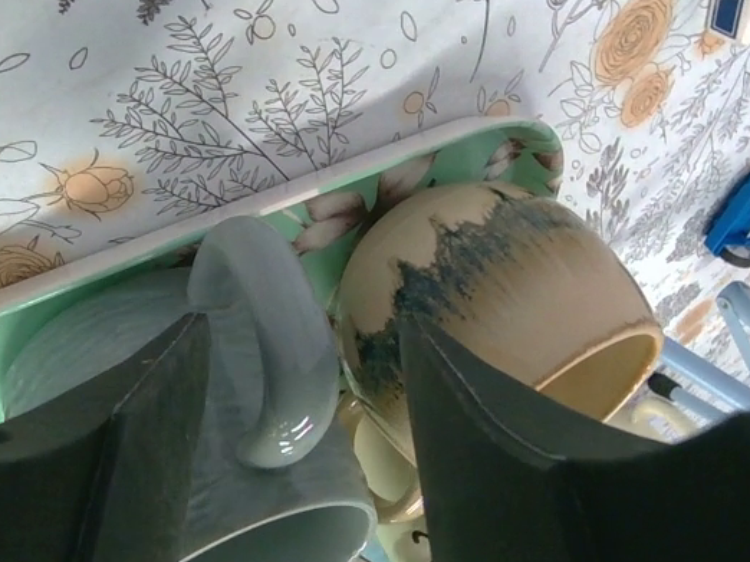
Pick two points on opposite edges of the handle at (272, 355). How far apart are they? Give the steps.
Real size ≈ 5.9 cm
Edge pixels: (230, 219), (304, 455)
Size in pixels = √((304 - 230)² + (455 - 219)²) = 247 px
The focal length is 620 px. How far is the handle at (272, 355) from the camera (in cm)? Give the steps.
Depth = focal length · real size / size in pixels = 620 · 5.9 / 247 = 14.8 cm
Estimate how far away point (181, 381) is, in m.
0.11
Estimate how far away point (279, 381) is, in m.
0.14
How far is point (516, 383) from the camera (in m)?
0.10
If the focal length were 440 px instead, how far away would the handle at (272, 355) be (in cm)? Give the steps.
Depth = focal length · real size / size in pixels = 440 · 5.9 / 247 = 10.5 cm
